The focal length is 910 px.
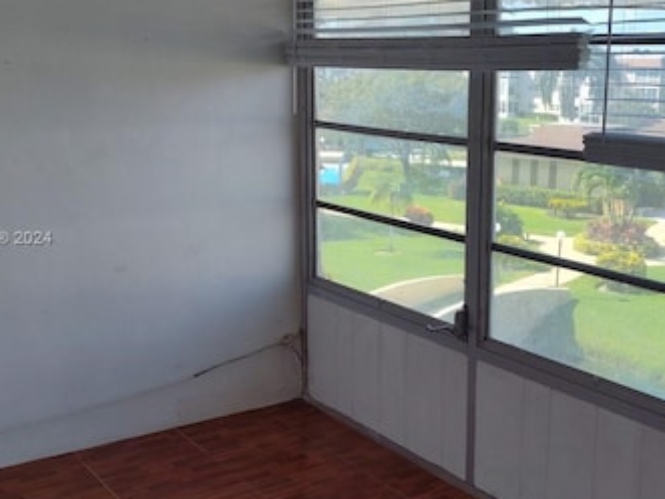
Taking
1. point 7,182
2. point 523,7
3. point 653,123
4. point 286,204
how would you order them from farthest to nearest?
point 286,204
point 7,182
point 523,7
point 653,123

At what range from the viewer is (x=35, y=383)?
13.2 ft

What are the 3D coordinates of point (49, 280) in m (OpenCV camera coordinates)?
(-1.17, 0.13, 3.97)

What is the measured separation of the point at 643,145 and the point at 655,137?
5cm

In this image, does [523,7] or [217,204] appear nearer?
[523,7]

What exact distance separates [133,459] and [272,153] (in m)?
1.52

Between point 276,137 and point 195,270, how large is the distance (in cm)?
73

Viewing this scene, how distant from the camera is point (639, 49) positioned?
8.81 ft

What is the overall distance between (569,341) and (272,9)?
2142 millimetres

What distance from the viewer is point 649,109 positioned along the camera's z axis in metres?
2.64

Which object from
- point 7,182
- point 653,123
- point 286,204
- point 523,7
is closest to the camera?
point 653,123

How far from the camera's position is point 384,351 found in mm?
4064

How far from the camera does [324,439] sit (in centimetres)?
423

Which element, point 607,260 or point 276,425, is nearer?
point 607,260

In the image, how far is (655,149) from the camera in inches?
100

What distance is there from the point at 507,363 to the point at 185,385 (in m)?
1.69

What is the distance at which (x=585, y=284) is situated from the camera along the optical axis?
3.08 metres

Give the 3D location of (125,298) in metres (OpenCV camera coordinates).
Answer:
(-0.90, 0.22, 4.17)

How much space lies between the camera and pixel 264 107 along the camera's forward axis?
14.3 ft

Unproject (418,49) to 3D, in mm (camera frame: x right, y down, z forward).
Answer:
(336, -775, 3515)

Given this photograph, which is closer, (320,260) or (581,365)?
(581,365)

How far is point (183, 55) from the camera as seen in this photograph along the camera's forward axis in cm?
411

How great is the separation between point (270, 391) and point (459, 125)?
1798 mm
